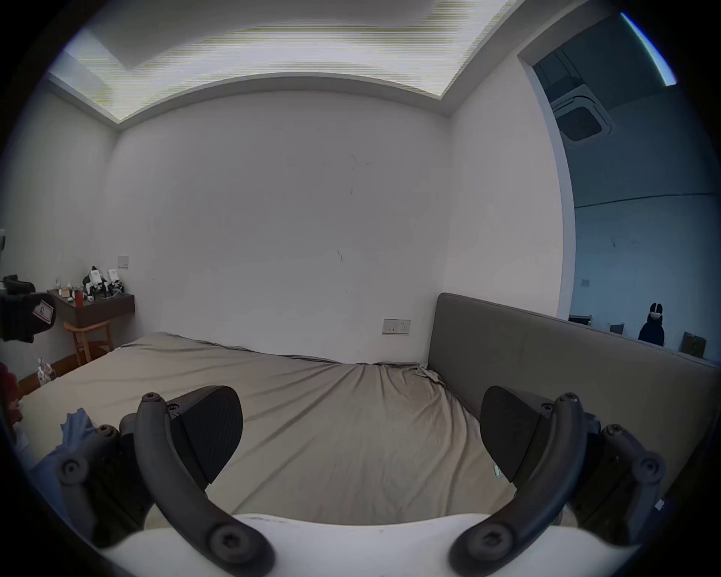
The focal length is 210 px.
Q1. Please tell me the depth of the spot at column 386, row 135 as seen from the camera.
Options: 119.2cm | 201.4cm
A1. 119.2cm

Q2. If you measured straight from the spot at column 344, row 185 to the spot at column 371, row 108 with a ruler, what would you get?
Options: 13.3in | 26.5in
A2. 26.5in

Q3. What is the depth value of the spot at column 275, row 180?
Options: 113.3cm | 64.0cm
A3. 113.3cm

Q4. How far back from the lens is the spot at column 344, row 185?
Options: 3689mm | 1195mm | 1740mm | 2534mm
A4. 1195mm

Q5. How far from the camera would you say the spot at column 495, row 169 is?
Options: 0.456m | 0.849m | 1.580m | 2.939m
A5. 0.849m

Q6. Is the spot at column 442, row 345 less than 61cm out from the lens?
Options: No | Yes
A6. No

